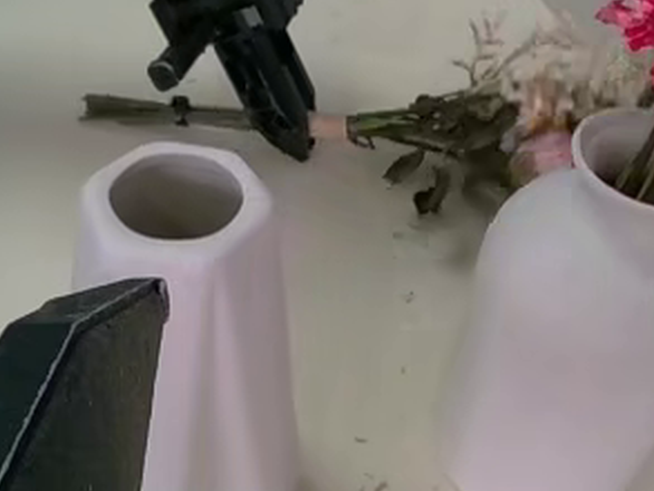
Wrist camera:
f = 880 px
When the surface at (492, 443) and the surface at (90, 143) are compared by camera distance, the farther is the surface at (90, 143).
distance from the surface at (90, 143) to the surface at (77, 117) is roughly 2.3 cm
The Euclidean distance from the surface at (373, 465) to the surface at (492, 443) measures 5.3 cm.
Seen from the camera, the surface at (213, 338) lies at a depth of 20.2 cm.
